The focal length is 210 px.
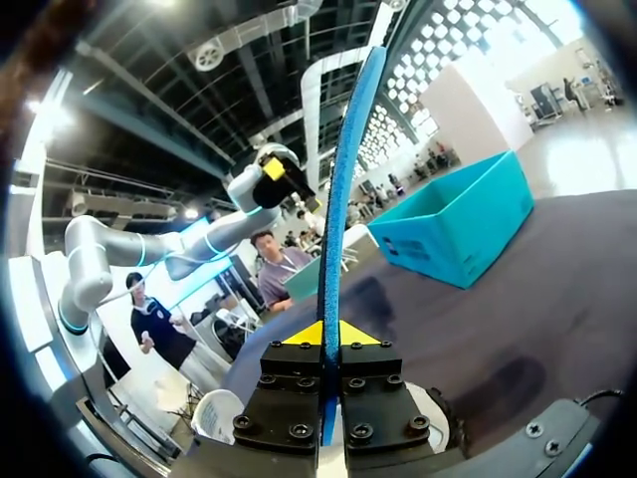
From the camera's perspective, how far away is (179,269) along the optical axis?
582 millimetres

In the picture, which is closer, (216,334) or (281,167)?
(281,167)

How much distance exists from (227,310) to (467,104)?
286.90 inches

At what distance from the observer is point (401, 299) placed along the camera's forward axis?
0.405 metres

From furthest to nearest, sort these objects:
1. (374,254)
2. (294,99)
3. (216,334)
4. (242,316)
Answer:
(294,99) > (242,316) > (216,334) > (374,254)

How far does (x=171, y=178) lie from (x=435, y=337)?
23.153 feet

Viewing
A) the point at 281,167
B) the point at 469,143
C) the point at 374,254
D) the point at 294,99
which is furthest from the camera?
the point at 294,99

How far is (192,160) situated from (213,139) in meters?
0.957

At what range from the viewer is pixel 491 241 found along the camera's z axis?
28.9 cm

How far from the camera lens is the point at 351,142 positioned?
0.240ft

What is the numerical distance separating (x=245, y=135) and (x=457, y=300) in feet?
24.063

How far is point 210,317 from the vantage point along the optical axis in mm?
2907

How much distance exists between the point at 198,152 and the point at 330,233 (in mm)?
6871

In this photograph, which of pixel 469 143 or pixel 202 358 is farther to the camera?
pixel 469 143

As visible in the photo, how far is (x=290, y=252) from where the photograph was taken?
1774 mm

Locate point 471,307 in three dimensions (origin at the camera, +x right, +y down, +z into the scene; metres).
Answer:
(0.203, 0.091, 0.249)

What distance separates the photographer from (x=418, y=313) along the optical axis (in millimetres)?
326

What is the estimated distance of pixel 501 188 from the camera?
28.9 centimetres

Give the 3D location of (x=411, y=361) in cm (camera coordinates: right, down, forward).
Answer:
(10.6, 15.7, 23.6)

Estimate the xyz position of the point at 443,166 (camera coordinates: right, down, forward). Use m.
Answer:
(3.871, -2.731, 6.247)

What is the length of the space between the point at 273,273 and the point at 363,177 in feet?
22.030

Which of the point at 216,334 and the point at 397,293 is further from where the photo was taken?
the point at 216,334

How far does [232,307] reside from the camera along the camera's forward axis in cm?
368.3
